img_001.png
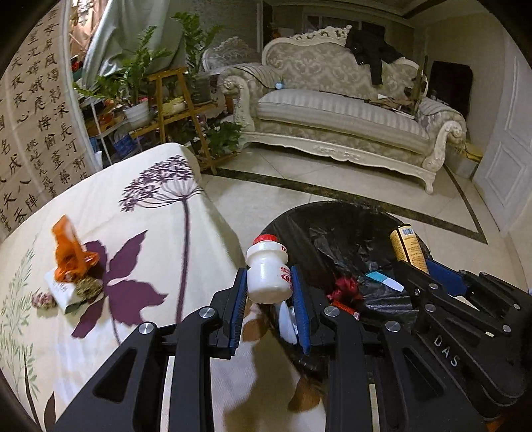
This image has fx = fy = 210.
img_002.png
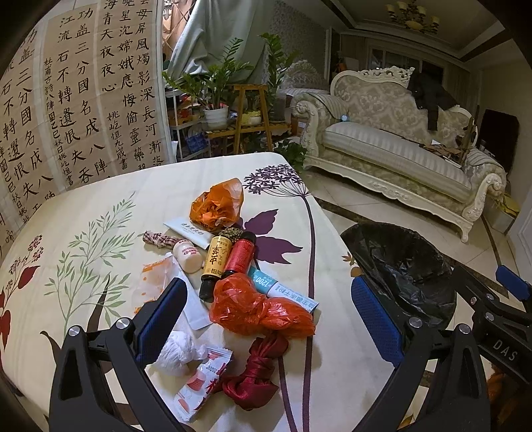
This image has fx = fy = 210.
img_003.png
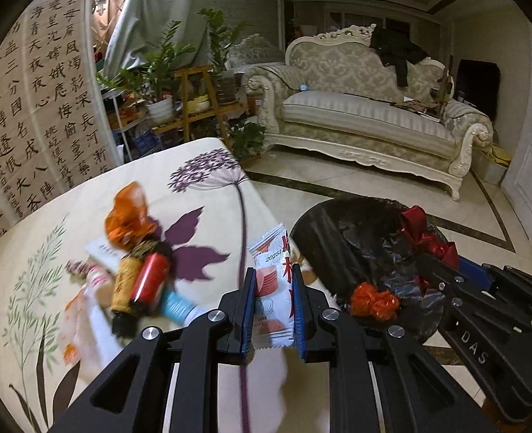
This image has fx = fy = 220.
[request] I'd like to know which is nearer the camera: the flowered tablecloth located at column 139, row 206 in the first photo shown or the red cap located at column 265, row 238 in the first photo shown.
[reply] The red cap.
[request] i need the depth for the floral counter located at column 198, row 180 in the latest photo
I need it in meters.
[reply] ~0.286 m.
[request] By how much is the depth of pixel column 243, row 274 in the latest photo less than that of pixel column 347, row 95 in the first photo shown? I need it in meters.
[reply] 1.292 m.
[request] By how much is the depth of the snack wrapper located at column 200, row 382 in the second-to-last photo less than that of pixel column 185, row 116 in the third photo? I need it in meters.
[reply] 0.914 m.
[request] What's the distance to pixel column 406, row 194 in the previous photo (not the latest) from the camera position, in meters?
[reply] ~1.273 m.
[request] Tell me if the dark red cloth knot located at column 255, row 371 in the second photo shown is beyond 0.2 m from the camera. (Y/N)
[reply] N.
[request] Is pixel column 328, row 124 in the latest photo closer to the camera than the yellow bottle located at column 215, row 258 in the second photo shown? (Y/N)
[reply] N.
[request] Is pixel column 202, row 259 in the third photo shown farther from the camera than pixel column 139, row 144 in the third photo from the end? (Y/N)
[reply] N.
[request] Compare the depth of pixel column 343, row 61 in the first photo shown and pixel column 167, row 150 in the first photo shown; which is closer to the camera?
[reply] Pixel column 167, row 150 in the first photo shown.
